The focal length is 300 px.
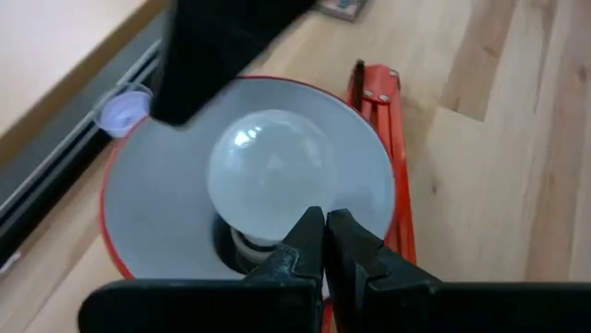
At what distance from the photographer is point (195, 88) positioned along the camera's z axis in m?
0.088

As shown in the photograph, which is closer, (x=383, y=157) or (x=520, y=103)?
(x=383, y=157)

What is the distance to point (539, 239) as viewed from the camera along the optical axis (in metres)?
0.238

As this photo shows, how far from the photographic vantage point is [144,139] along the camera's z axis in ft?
0.457

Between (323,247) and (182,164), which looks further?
(182,164)

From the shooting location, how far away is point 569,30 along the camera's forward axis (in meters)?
0.335

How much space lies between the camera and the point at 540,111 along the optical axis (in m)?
0.289

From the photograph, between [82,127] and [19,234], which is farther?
[82,127]

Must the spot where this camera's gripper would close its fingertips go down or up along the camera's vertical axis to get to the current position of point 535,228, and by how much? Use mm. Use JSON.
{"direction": "down", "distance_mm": 29}

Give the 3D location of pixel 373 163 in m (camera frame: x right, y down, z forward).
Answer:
(0.036, -0.003, 0.142)

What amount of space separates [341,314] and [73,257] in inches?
10.06

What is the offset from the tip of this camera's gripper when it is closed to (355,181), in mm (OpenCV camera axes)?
(17, -13, 29)

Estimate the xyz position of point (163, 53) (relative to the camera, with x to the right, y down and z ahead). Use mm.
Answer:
(-37, -32, 83)

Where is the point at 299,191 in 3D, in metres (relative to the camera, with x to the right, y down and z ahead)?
(0.001, 0.009, 0.124)

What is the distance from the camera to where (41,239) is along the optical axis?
0.249m

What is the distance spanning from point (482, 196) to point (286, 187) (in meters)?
0.210

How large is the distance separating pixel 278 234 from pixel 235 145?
4.0 cm

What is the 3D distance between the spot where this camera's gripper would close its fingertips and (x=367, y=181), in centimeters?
3.8

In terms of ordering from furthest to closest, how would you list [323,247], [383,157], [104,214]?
[383,157]
[104,214]
[323,247]

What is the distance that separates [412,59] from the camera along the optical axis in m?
0.322

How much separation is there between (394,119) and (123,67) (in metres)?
0.331

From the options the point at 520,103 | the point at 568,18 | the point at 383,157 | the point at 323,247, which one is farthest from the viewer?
the point at 568,18

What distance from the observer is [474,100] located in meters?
0.297

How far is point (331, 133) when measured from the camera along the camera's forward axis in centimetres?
15.0

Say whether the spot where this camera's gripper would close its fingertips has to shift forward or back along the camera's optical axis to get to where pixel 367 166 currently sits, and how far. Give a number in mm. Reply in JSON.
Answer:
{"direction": "forward", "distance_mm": 32}

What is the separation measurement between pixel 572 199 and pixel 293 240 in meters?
0.292

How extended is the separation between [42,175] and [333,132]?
0.859 ft
